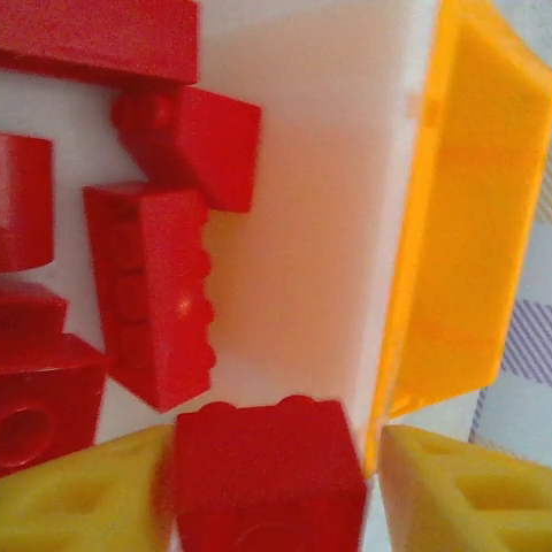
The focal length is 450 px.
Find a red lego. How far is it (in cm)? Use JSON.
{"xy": [267, 477], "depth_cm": 7.3}
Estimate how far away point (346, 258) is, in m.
0.130
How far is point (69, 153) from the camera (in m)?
0.127
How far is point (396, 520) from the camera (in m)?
0.084
